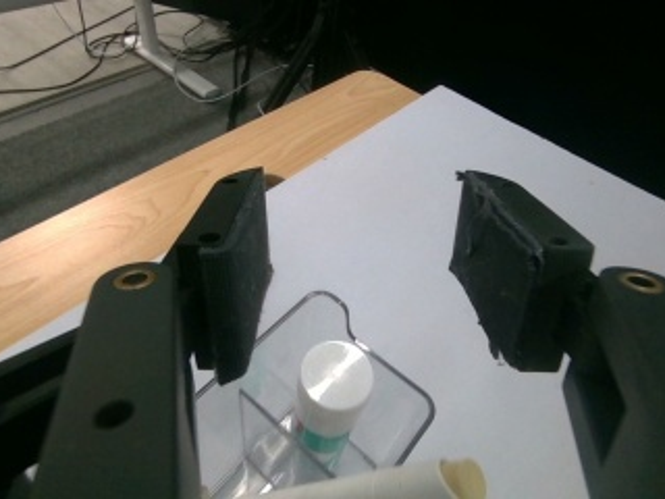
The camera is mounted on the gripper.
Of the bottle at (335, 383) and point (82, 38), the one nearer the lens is the bottle at (335, 383).
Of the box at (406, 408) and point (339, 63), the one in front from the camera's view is the box at (406, 408).
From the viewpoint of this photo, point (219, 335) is 87 mm away.
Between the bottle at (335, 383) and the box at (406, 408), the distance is 33 mm.
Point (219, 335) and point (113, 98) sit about 1639 mm from each other.
